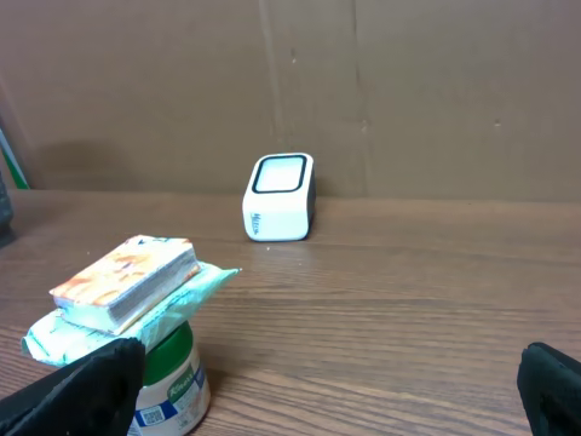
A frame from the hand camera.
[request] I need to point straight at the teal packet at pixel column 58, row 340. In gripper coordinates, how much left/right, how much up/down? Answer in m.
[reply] It's 0.164 m left and 0.093 m down in the gripper's frame.
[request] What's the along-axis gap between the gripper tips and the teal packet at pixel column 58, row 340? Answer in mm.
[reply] 108 mm along the approach axis.
